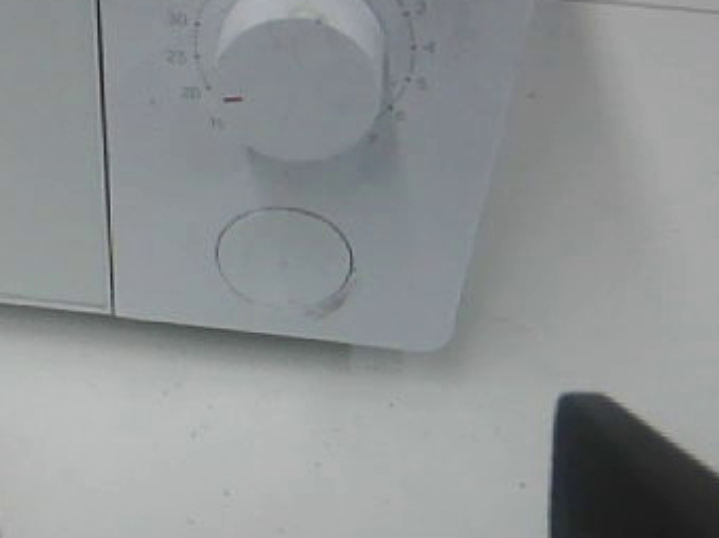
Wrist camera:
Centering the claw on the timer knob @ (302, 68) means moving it 1.2 cm right and 2.0 cm up.
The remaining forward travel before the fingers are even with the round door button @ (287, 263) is 14.8 cm.
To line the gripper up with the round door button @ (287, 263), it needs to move 1.1 cm right.
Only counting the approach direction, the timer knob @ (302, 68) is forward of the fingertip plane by 11.2 cm.
